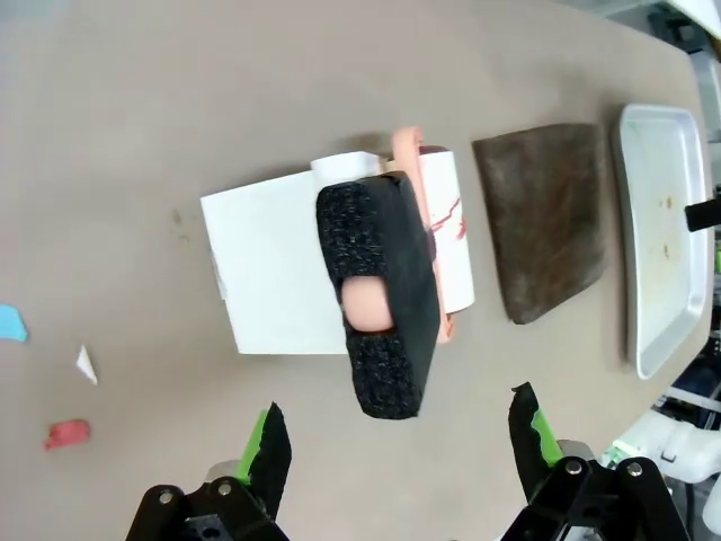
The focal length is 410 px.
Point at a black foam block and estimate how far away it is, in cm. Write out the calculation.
Pixel: (372, 236)
Endpoints: (359, 180), (415, 415)
Size in the image = sqrt((415 - 359)**2 + (415 - 180)**2) = 242 px
Physical size ~ 7.8 cm
Distance from the camera = focal length * physical size / size in the image = 410 * 7.8 / 242 = 13.2 cm
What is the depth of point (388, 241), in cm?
12.6
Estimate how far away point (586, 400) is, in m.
0.434
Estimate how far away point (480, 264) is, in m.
0.333
